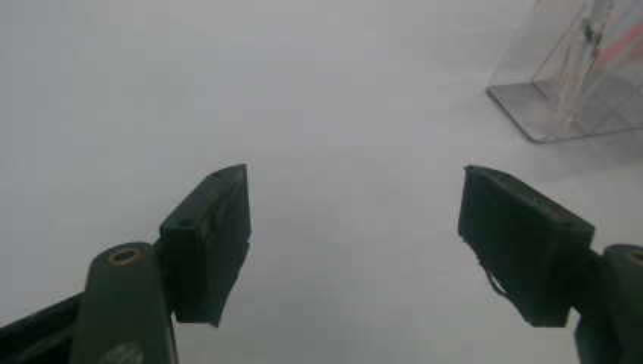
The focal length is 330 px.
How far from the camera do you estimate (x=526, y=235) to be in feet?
0.246

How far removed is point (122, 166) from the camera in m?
0.167

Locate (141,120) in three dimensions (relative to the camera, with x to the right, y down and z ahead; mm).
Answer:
(-103, -35, 187)

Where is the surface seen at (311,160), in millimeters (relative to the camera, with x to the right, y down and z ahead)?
(-6, -12, 182)

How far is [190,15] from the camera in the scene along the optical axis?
0.263 m

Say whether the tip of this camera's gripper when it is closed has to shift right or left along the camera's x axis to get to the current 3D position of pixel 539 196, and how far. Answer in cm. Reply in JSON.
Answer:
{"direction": "right", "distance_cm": 4.2}

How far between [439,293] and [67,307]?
0.426ft

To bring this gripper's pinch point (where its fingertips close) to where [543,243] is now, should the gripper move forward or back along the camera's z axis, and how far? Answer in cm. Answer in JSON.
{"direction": "back", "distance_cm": 4.1}

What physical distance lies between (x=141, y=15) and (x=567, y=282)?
30.8 cm

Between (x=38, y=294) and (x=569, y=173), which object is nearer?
(x=38, y=294)

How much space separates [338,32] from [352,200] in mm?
167

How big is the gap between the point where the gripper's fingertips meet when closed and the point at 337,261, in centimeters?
4.9

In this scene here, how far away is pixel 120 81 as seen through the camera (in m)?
0.207

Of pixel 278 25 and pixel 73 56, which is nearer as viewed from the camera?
pixel 73 56

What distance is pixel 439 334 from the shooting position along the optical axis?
0.432ft

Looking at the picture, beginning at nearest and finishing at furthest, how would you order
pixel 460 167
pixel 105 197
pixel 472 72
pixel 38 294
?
pixel 38 294 < pixel 105 197 < pixel 460 167 < pixel 472 72

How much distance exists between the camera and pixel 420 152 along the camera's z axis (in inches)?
7.61

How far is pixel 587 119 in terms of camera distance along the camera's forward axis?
0.200m

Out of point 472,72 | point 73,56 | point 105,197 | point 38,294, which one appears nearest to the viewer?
point 38,294

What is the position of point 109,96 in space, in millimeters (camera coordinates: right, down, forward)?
(-128, -52, 197)

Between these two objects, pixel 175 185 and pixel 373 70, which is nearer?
pixel 175 185

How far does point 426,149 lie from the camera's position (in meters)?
0.196

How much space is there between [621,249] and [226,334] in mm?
121

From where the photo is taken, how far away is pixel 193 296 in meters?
0.069

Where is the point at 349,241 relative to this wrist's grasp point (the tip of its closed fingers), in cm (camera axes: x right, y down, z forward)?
(0.3, 2.6, 4.2)

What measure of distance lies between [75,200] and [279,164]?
0.320ft

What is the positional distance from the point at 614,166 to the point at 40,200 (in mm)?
317
